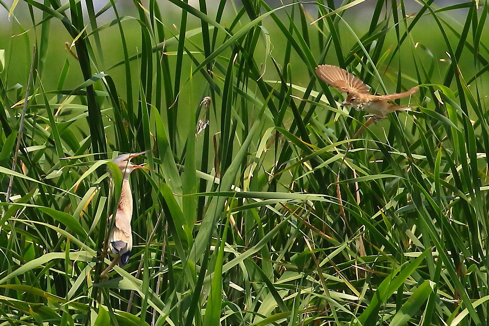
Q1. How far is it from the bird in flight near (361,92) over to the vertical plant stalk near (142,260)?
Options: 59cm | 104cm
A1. 59cm

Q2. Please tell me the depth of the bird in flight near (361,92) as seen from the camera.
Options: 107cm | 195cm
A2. 195cm

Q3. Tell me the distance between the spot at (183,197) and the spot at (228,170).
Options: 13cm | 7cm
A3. 13cm

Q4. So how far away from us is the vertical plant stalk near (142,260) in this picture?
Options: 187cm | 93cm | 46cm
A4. 187cm

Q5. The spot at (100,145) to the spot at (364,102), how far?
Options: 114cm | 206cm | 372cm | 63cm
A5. 63cm

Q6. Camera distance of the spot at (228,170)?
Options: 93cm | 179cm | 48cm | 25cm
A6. 179cm

